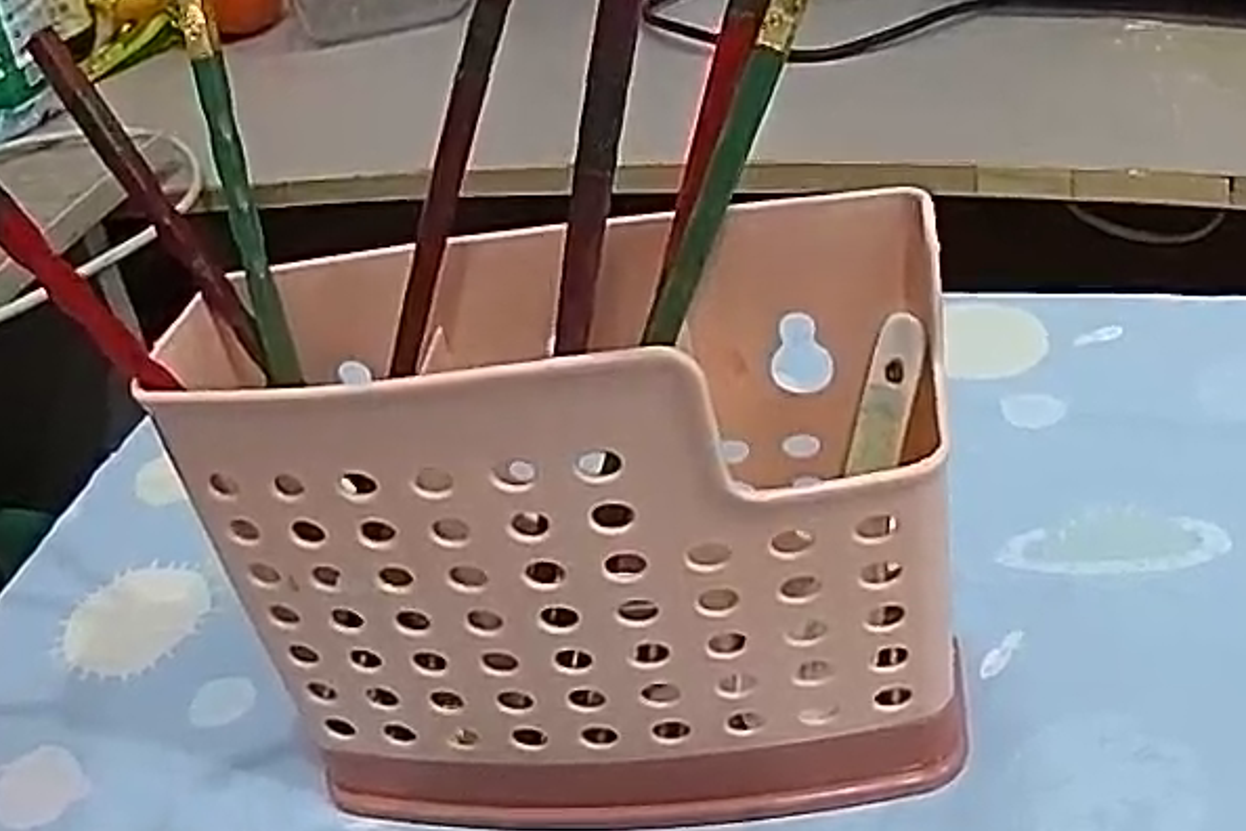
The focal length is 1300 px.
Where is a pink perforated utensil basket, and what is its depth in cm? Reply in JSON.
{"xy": [594, 584], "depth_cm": 29.5}
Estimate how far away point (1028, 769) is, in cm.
34.7
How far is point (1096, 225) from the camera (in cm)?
59.8
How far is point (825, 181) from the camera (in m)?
0.588
